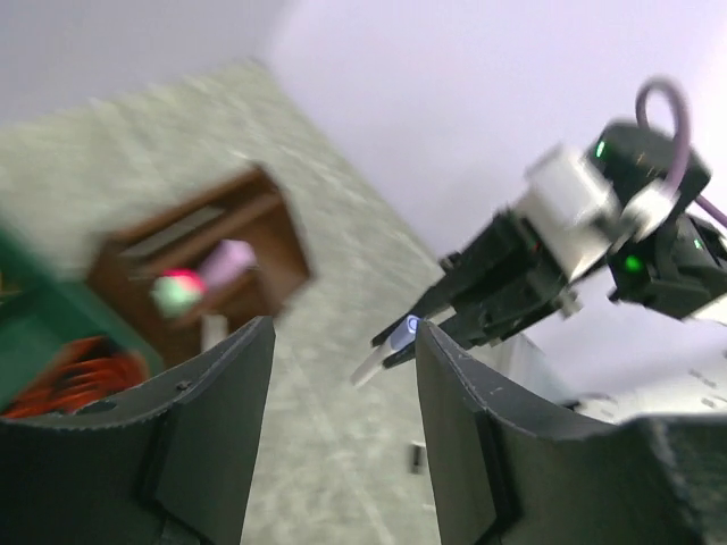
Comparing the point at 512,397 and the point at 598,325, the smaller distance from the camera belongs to the point at 512,397.
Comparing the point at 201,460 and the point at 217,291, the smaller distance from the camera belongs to the point at 201,460.
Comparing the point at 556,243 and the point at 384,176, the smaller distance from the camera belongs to the point at 556,243.
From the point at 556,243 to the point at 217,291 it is 268 mm.
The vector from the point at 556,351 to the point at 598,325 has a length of 105 mm.
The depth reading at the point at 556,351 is 916 mm.
